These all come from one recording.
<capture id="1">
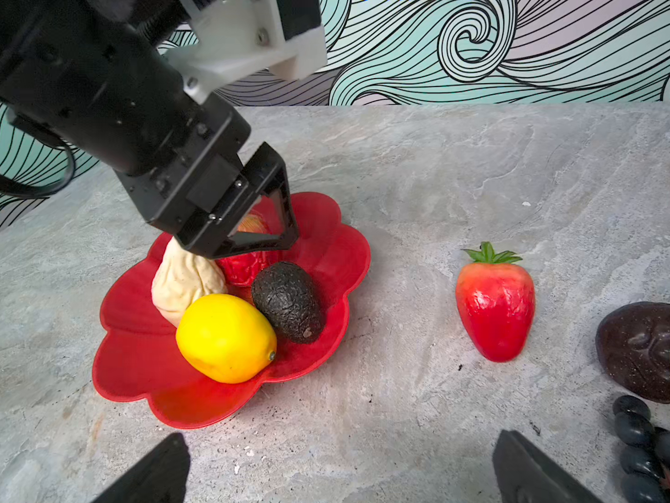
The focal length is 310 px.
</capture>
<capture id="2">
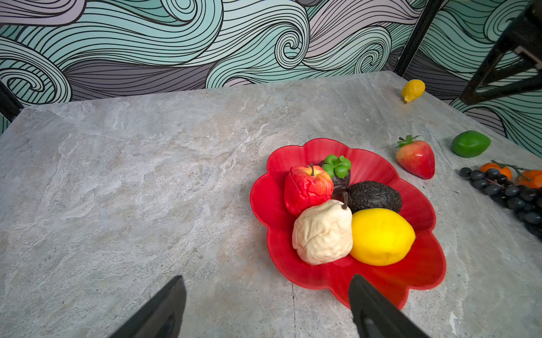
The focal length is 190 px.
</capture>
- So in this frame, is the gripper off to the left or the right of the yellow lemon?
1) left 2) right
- 1)
